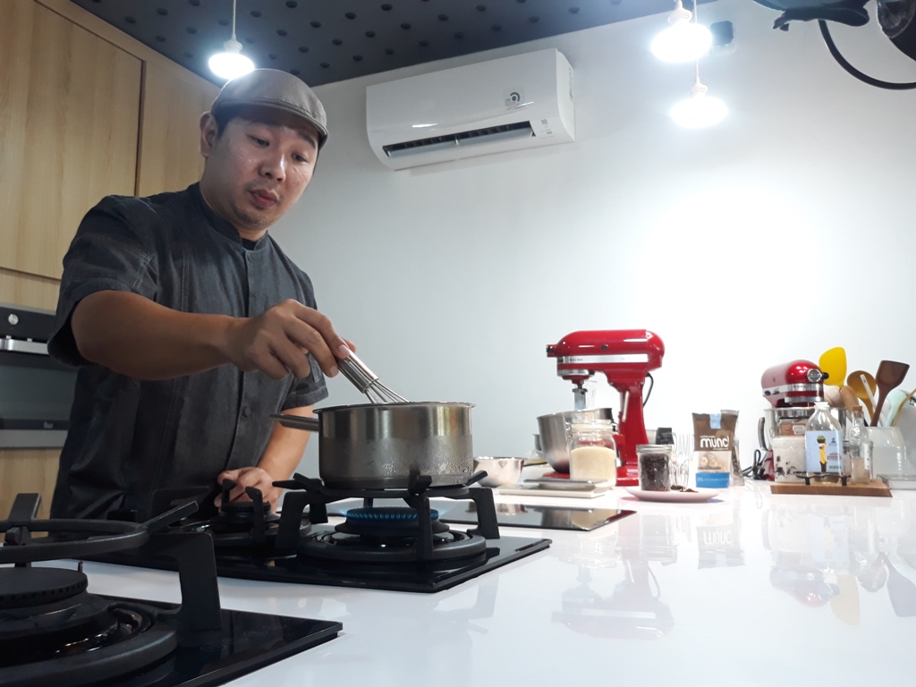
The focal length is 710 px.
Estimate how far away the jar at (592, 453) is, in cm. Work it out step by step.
Endpoints: (598, 419), (599, 484)
Actual size ≈ 15.9 cm
Apparent size = sqrt((599 - 598)^2 + (484 - 419)^2) = 65 px
Depth = focal length * actual size / apparent size = 710 * 15.9 / 65 = 173.7 cm
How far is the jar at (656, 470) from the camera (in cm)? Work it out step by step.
Endpoints: (653, 444), (653, 491)
Actual size ≈ 9.3 cm
Apparent size = 491 - 444 = 47 px
Depth = focal length * actual size / apparent size = 710 * 9.3 / 47 = 140.5 cm
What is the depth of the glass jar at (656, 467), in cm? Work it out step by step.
Endpoints: (653, 444), (653, 491)
Actual size ≈ 9.3 cm
Apparent size = 491 - 444 = 47 px
Depth = focal length * actual size / apparent size = 710 * 9.3 / 47 = 140.5 cm
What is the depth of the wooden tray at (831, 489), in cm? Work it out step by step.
Endpoints: (770, 488), (890, 488)
Actual size ≈ 26.7 cm
Apparent size = 890 - 770 = 120 px
Depth = focal length * actual size / apparent size = 710 * 26.7 / 120 = 158.0 cm
